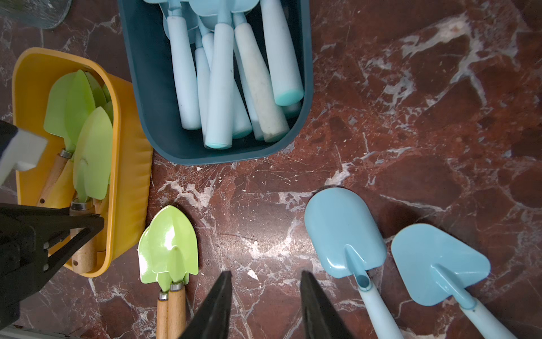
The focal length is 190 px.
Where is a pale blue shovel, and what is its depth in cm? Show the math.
Location: (341, 226)
Endpoints: (333, 276), (386, 254)
Span in pixels = sqrt((386 - 333)^2 + (276 - 254)^2) = 57 px
True span ≈ 5.9 cm
Depth = focal length * true span / span in pixels = 190 * 5.9 / 57 = 19.7 cm
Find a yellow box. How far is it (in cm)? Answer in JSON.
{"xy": [42, 65], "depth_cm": 22.1}
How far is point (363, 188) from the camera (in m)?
0.21
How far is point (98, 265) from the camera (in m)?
0.25
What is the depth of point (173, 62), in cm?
19.7
